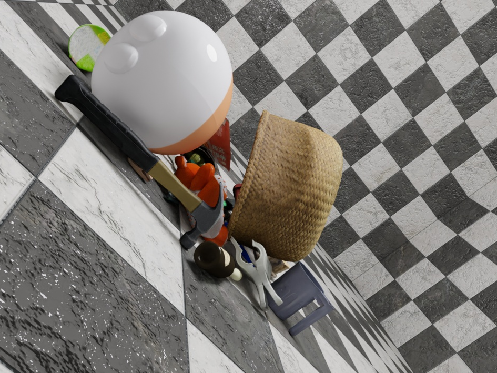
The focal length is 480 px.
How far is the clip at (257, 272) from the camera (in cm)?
94.4
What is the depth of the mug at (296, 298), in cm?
101.4
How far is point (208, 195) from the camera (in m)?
0.896
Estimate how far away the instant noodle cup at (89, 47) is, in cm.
108.4
